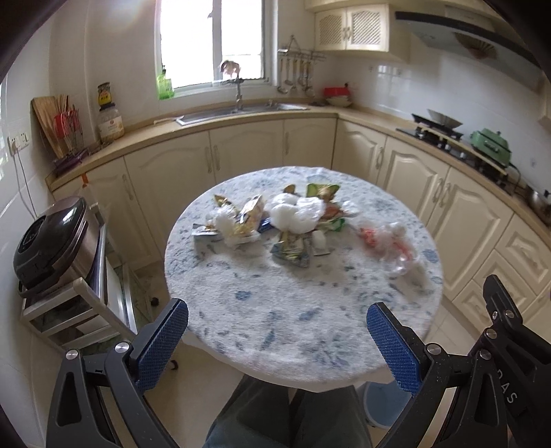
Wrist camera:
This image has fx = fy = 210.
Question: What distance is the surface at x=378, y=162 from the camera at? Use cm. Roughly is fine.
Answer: Roughly 111 centimeters from the viewpoint.

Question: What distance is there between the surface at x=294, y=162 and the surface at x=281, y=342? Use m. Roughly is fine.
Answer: Around 1.20 meters.

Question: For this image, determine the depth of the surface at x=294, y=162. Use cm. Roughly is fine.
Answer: The depth is 128 centimeters.

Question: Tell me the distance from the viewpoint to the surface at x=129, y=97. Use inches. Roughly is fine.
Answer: 35 inches, roughly.

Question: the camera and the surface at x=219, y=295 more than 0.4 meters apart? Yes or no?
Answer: No.

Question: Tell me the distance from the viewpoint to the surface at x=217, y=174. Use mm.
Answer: Estimated at 1057 millimeters.

